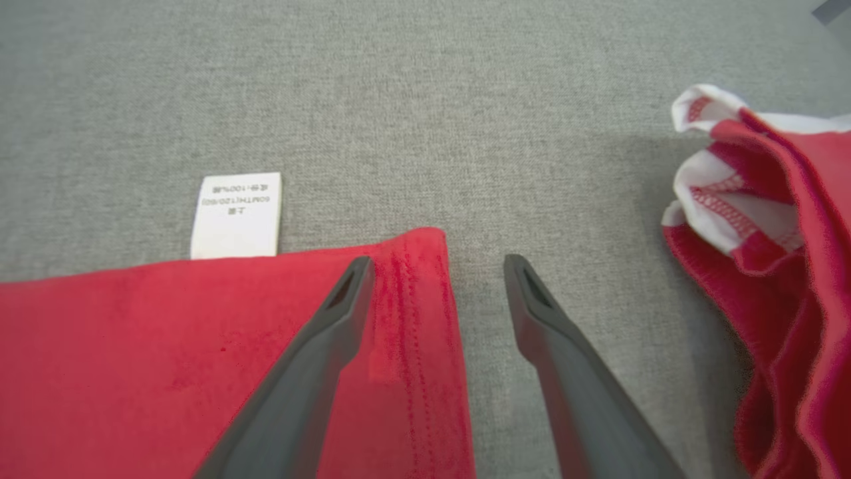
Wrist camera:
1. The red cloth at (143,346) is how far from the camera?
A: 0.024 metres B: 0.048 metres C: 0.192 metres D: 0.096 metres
D
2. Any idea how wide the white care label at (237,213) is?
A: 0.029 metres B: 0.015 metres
A
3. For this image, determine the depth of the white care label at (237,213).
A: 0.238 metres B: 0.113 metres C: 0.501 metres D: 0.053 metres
B
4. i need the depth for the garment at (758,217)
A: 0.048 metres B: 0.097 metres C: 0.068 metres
B
